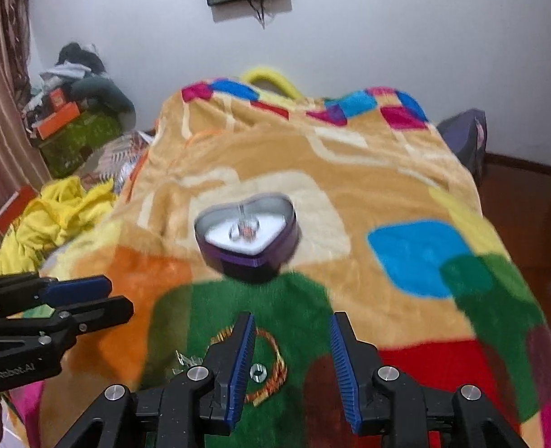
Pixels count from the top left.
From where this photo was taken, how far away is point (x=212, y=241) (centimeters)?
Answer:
24.7 centimeters
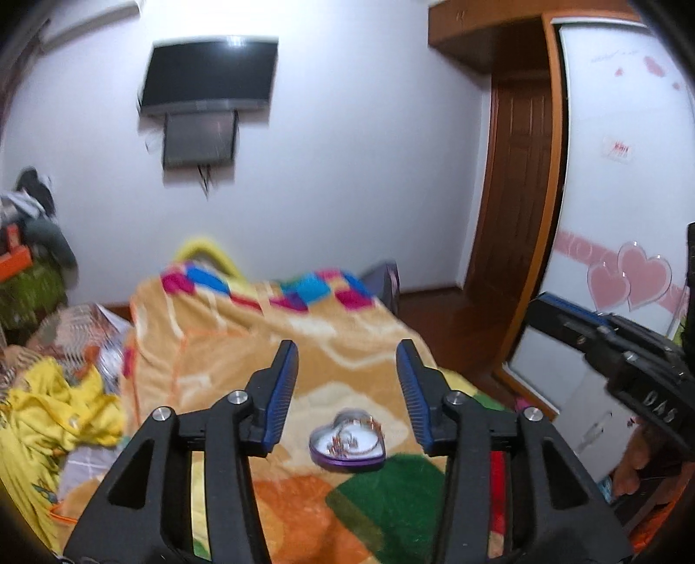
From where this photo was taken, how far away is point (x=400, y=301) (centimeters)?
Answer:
213.3 centimeters
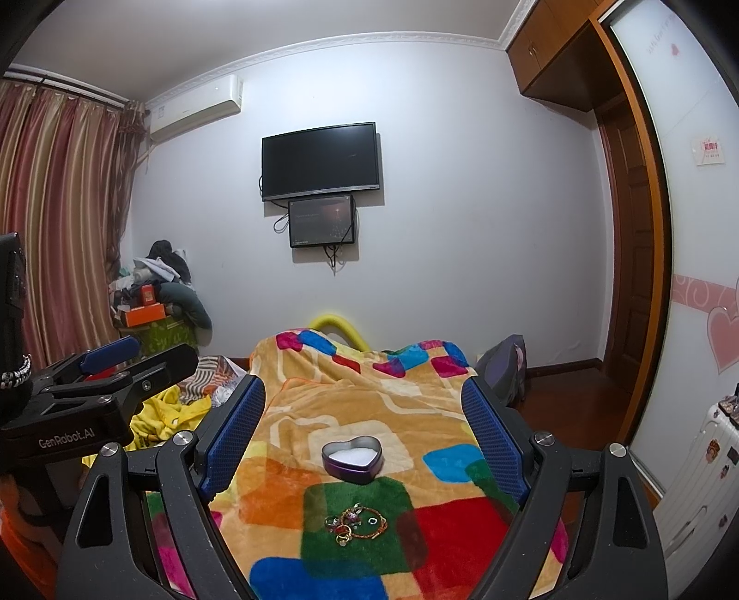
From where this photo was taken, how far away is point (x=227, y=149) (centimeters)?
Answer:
163.8 centimeters
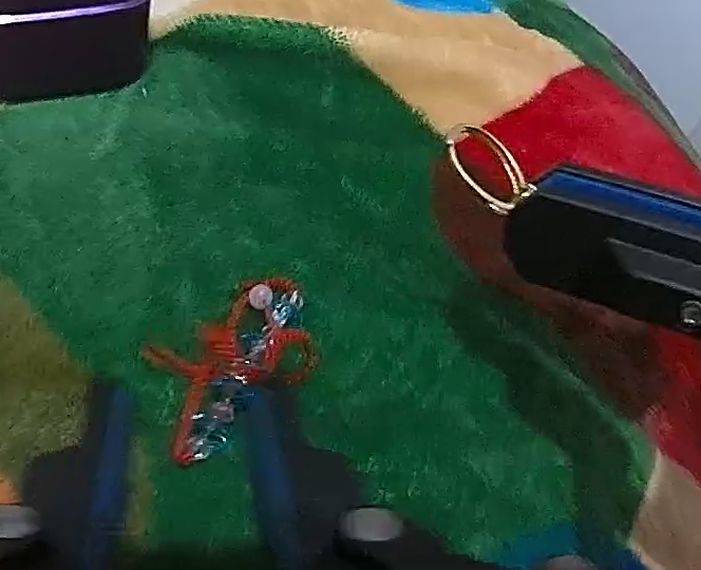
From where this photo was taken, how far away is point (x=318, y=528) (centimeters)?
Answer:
8.4 centimeters
